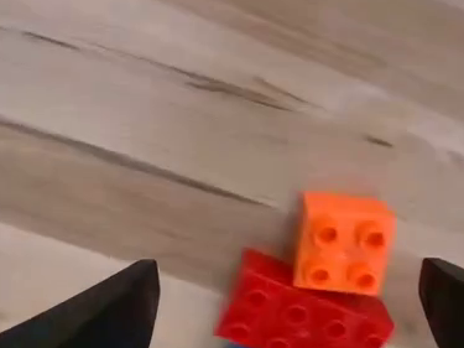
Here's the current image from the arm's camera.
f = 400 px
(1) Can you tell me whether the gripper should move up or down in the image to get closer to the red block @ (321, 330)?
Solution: down
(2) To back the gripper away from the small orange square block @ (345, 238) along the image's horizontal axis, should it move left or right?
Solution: left
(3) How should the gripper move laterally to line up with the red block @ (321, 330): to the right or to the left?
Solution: right
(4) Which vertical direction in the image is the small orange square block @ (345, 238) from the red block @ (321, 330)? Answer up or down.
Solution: up
